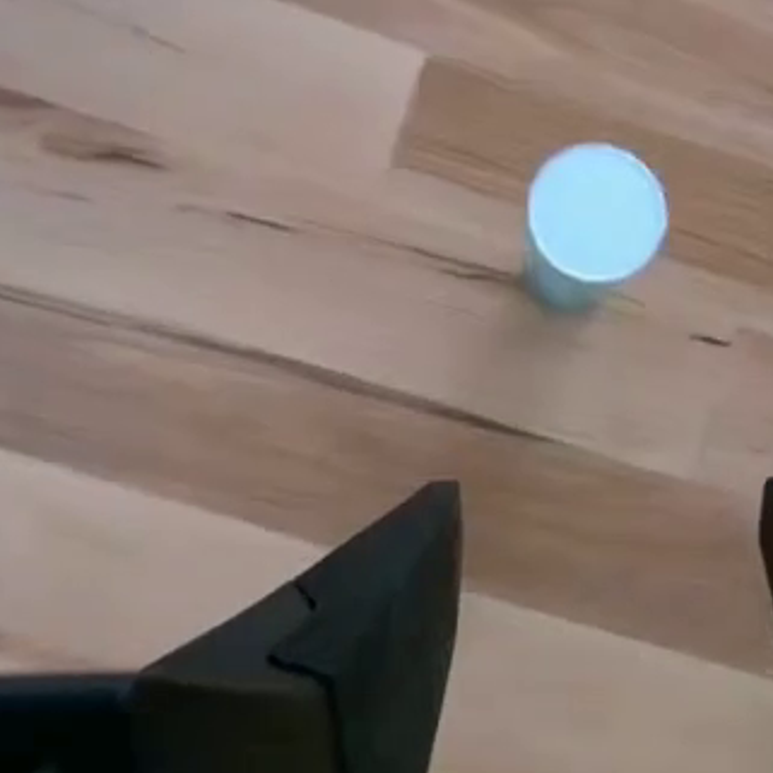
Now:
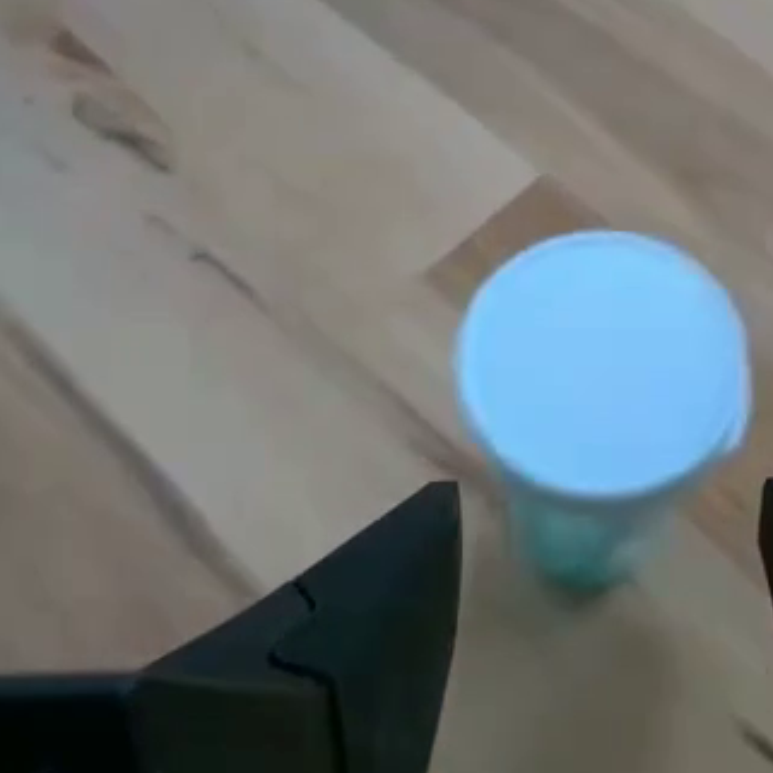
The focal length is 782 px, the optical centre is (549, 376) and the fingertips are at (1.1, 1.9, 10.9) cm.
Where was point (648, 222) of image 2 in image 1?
[527, 65]
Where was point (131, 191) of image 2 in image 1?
[150, 194]
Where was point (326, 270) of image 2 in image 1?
[322, 188]
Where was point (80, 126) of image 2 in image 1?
[64, 159]
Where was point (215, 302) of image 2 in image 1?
[259, 242]
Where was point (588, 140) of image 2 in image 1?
[447, 12]
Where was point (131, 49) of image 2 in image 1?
[55, 77]
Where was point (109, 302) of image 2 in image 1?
[193, 275]
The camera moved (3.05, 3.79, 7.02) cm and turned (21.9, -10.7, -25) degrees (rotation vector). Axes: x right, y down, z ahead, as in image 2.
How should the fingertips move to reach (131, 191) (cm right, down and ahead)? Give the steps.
Same point in image 1: (150, 194)
Lens distortion: small
Without the rotation = (150, 194) rotated by (-21.9, 10.7, 25) degrees = (369, 385)
Shift in x = 369 - 131 = 238 px
Pixels from centre = 369 - 549 = -180 px
Depth = (focal length * move right - pixels from centre * move ahead) / shift = (782 * 3.05 - (-180) * 7.02) / 238 = (2385.1 - (-1263.6)) / 238 = 3648.7 / 238 = 15.3 cm
Right of the camera = (x - centre x) * depth / focal length = (131 - 549) * 15.3 / 782 = -8.2 cm
Down from the camera = (y - centre y) * depth / focal length = (191 - 376) * 15.3 / 782 = -3.6 cm
From the fingertips = (right, down, depth) - fingertips = (-8.2, -3.6, 15.3) - (1.1, 1.9, 10.9) = (-9.3, -5.5, 4.4) cm
Between the fingers? no
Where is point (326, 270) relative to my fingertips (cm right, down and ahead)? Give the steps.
Same point in image 1: (322, 188)
Lens distortion: small
Without the rotation = (322, 188) rotated by (-21.9, 10.7, 25) degrees = (507, 441)
Shift in x = 507 - 326 = 181 px
Pixels from centre = 507 - 549 = -42 px
Depth = (focal length * move right - pixels from centre * move ahead) / shift = (782 * 3.05 - (-42) * 7.02) / 181 = (2385.1 - (-294.84)) / 181 = 2679.94 / 181 = 14.8 cm
Right of the camera = (x - centre x) * depth / focal length = (326 - 549) * 14.8 / 782 = -4.2 cm
Down from the camera = (y - centre y) * depth / focal length = (270 - 376) * 14.8 / 782 = -2.0 cm
From the fingertips = (right, down, depth) - fingertips = (-4.2, -2.0, 14.8) - (1.1, 1.9, 10.9) = (-5.3, -3.9, 3.9) cm
Between the fingers? no
